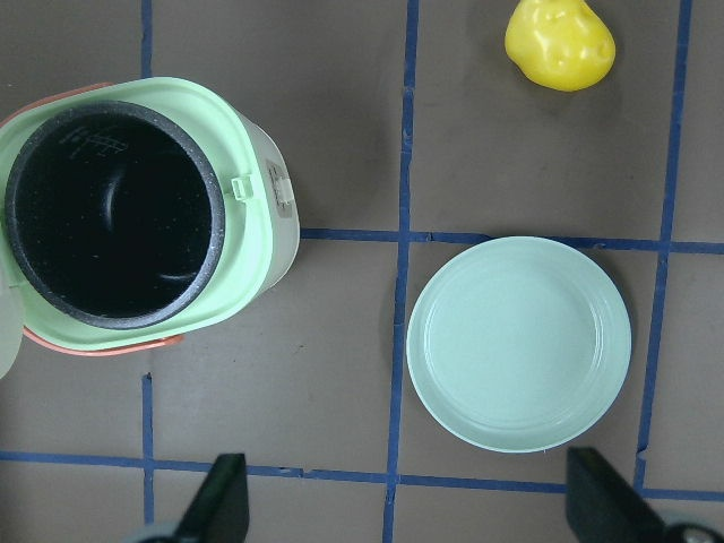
Q1. What is the Euclidean distance between the surface at (x=147, y=479) and the surface at (x=233, y=96) in metres?
A1. 0.394

Q2. I'm trying to figure out if the surface at (x=233, y=96) or the surface at (x=249, y=235) is closer to the camera. Which?
A2. surface at (x=249, y=235)

Q3. How much distance lies between the surface at (x=459, y=71) and the surface at (x=462, y=270), point to point in metres?
A3. 0.181

Q4. how far away is the surface at (x=608, y=406) from the camera in this shot
Answer in metres.
A4. 0.485

Q5. Find out if the surface at (x=459, y=71) is farther than 0.3 m from the camera
Answer yes or no.
A5. yes

Q6. Tell me the distance from the viewpoint to the surface at (x=226, y=54). Answer in metres.
A6. 0.483

Q7. If you measured straight from the surface at (x=608, y=406) to the surface at (x=226, y=54) with a ruler, what would you get in metres?
A7. 0.481

